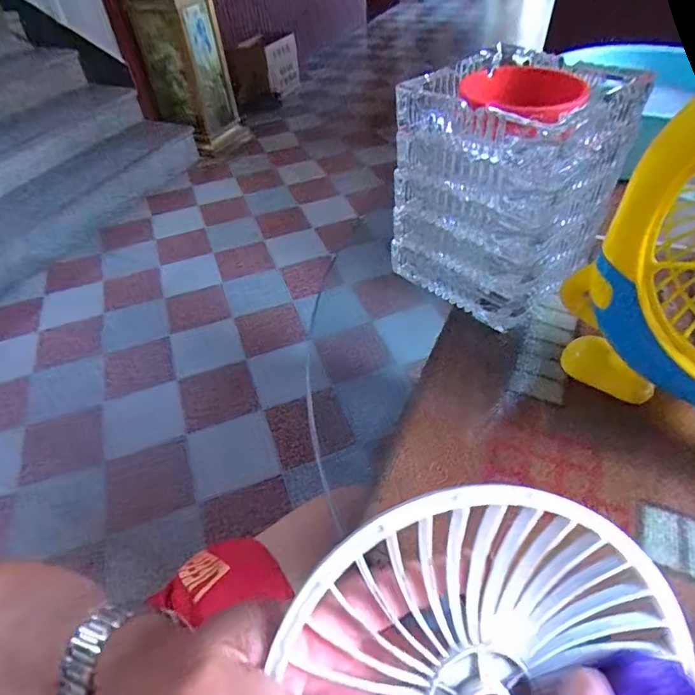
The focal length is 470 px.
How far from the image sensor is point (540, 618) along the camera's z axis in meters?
0.21

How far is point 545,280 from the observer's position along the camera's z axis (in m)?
0.42

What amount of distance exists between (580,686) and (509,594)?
0.04m

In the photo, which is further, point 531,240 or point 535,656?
point 531,240

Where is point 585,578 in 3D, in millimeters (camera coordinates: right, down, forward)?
(104, 101, 206)

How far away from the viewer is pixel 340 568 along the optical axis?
188mm

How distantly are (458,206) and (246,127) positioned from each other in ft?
8.27

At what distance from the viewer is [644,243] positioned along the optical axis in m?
0.31

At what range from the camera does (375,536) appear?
18.9cm

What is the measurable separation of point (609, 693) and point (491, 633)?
0.150ft

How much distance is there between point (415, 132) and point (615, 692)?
1.270 ft

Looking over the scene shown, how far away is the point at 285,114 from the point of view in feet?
8.54

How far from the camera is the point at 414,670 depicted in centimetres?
20.1

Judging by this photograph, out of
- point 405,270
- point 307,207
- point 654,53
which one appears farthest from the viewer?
point 307,207

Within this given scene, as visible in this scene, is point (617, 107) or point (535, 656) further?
point (617, 107)

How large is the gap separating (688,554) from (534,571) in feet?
0.55

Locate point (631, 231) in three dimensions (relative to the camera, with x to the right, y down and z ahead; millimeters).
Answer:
(187, -76, 310)

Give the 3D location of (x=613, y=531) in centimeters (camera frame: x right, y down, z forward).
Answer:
(11.3, 7.8, 20.0)

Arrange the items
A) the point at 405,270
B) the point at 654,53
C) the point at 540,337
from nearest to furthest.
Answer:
1. the point at 540,337
2. the point at 405,270
3. the point at 654,53

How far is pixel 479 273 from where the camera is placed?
16.63 inches

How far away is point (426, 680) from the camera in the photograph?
20.0 cm

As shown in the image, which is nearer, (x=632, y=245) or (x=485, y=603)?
(x=485, y=603)

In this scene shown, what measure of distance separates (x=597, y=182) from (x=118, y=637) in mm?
458
